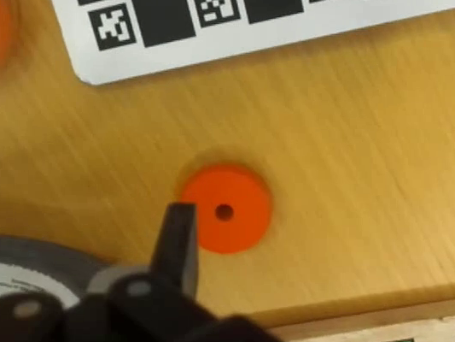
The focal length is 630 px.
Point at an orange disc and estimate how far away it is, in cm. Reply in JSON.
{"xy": [243, 226], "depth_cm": 25.0}
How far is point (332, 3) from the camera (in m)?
0.22
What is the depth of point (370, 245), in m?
0.26
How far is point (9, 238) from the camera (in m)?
0.27
